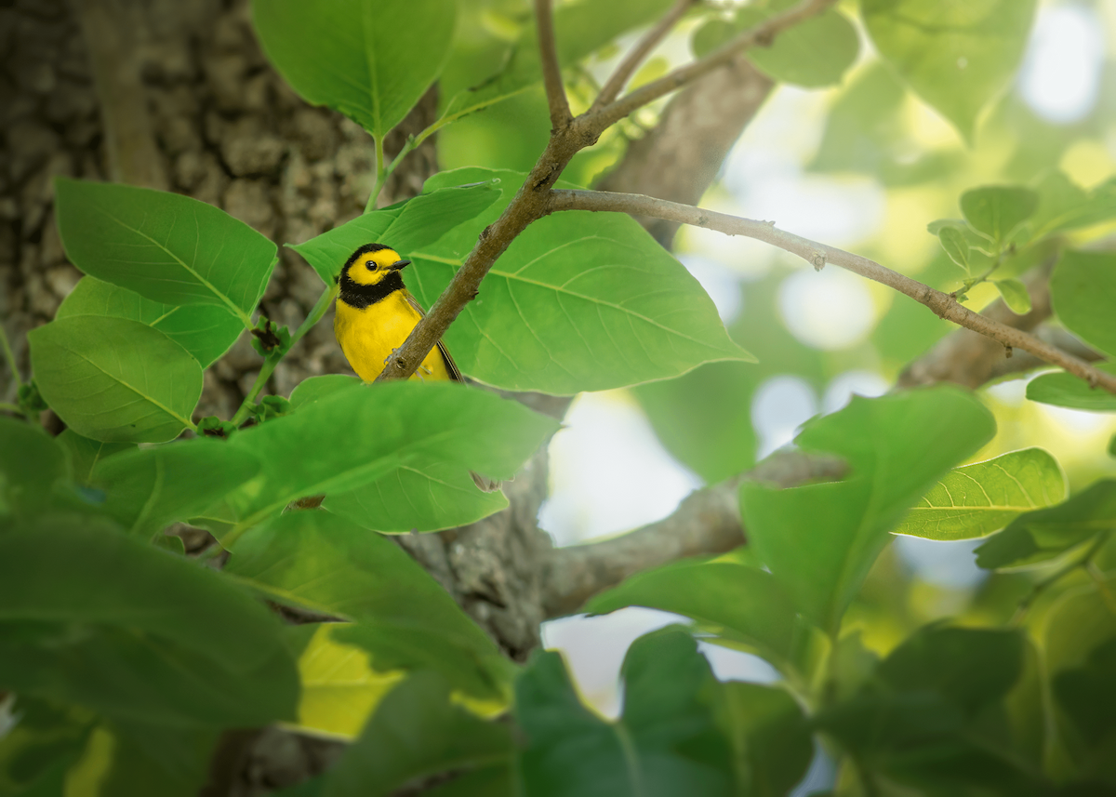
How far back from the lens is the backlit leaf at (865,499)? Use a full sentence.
From the viewpoint of this photo, the backlit leaf at (865,499) is 12.8 inches away.
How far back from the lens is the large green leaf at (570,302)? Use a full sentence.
From the viewpoint of this photo, the large green leaf at (570,302) is 17.5 inches away.
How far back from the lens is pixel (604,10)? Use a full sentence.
From the viewpoint of this photo, pixel (604,10) is 18.0 inches away.
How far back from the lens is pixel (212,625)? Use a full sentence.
From the viewpoint of this photo, pixel (212,625) is 12.8 inches away.
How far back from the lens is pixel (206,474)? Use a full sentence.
From the viewpoint of this photo, pixel (206,474) is 13.6 inches away.
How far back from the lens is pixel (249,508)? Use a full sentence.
From the viewpoint of this photo, pixel (249,508) is 14.3 inches away.
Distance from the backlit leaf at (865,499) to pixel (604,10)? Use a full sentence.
Pixel (604,10) and the backlit leaf at (865,499) are 10.5 inches apart.
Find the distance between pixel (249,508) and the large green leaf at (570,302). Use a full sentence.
In the real scene, pixel (249,508) and the large green leaf at (570,302) are separated by 6.6 inches, point to point.
